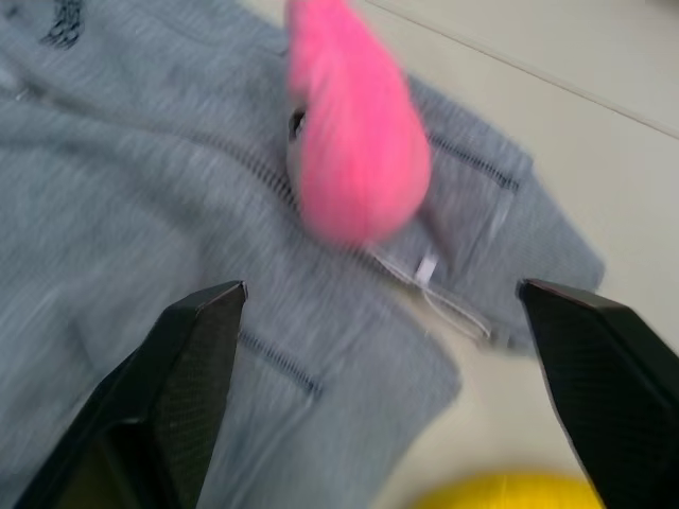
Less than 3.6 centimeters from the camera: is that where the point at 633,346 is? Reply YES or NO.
NO
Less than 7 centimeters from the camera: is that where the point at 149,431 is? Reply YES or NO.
YES
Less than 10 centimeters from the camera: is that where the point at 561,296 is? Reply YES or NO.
YES
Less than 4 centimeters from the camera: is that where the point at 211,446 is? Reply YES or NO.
NO
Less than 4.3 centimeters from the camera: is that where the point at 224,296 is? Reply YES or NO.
NO
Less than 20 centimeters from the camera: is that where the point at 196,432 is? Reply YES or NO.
YES
